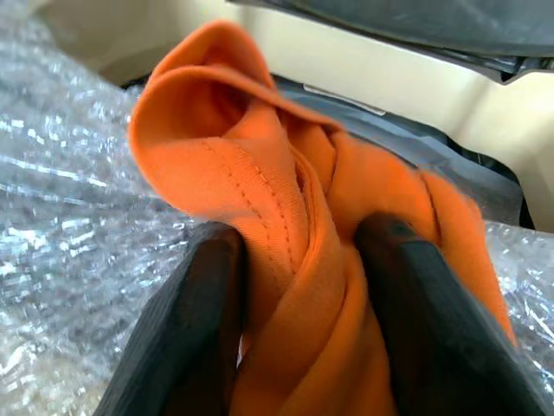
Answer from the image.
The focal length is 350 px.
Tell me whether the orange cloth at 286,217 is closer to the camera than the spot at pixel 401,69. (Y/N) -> Y
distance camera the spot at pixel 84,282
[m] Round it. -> About 0.10 m
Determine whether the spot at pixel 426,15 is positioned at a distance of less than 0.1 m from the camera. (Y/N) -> N
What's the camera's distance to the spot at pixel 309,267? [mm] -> About 69 mm
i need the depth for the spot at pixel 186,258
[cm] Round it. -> About 7 cm
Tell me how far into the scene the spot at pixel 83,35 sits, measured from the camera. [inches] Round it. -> About 11 in
